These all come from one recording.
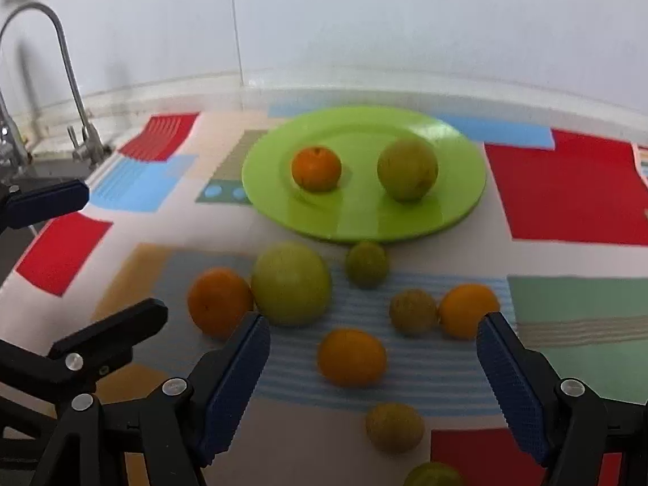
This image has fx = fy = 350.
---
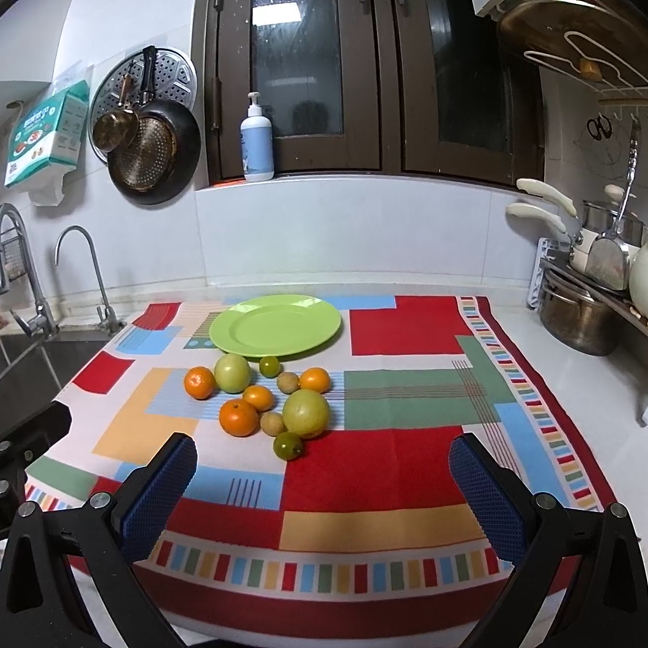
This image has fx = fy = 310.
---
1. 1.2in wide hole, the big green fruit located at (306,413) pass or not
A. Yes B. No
B
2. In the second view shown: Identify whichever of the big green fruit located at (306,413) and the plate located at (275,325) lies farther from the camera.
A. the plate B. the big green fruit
A
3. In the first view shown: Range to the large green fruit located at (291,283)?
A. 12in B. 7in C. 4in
B
